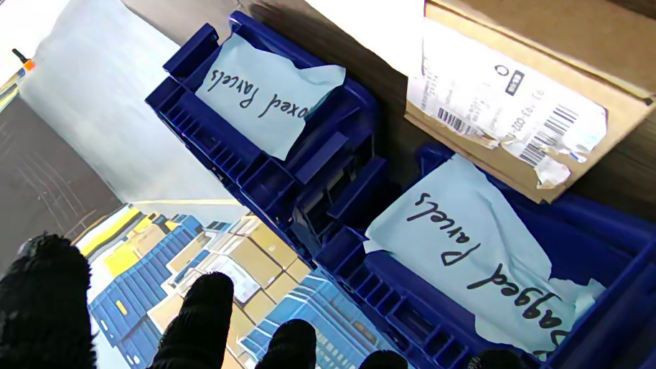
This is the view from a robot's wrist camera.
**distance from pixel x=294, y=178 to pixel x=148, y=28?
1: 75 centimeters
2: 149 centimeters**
1: 75 centimeters

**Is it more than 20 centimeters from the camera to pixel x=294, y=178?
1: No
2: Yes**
2: Yes

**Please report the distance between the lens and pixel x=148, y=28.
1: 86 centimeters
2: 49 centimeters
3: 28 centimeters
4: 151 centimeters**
1: 86 centimeters

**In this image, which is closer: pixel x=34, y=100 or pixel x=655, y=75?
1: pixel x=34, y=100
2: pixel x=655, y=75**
2: pixel x=655, y=75

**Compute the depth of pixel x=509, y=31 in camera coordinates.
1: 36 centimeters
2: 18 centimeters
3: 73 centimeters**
2: 18 centimeters

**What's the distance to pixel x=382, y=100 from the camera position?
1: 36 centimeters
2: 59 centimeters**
1: 36 centimeters

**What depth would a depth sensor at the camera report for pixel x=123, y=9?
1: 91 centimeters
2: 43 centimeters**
1: 91 centimeters

